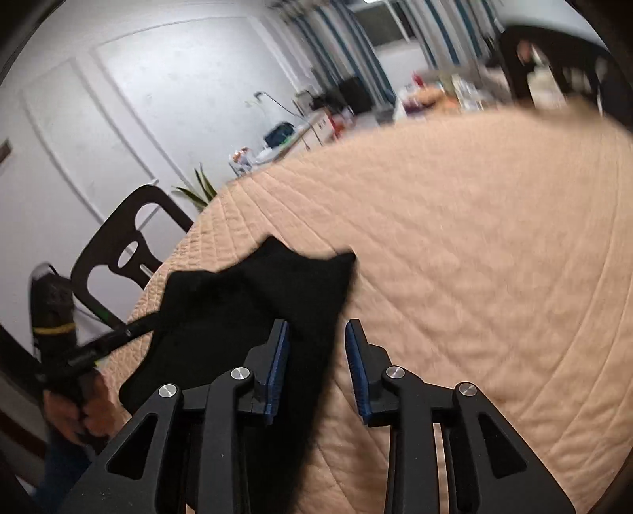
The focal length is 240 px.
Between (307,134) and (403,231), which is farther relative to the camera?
(307,134)

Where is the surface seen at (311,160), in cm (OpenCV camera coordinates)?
(-0.6, -19.7, 42.5)

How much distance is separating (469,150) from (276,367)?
0.296m

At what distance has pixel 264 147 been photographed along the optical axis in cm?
215.9

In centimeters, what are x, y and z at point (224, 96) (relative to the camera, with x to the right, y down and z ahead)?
(-84.3, -157.7, 175.5)

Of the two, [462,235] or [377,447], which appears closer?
[377,447]

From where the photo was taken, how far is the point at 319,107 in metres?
2.914

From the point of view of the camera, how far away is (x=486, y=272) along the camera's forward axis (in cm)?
13.4

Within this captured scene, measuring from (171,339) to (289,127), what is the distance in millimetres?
2253

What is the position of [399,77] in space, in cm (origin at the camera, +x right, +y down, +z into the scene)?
(130.0, -288.7, 273.4)

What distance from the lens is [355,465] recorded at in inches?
3.91

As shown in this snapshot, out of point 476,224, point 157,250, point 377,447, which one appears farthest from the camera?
point 157,250

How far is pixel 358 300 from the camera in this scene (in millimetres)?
176

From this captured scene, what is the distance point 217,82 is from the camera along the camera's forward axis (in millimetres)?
1676

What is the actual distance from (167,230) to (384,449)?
1.698m

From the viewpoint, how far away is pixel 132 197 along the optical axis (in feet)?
1.758

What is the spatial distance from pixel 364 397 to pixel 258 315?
128mm

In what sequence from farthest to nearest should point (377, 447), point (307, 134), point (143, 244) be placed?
point (307, 134)
point (143, 244)
point (377, 447)

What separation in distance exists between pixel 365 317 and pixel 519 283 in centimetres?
11.0

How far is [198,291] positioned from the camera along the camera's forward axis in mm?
228

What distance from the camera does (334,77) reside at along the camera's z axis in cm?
307.8

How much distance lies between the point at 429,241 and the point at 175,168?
1.767 meters

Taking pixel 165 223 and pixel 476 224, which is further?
pixel 165 223
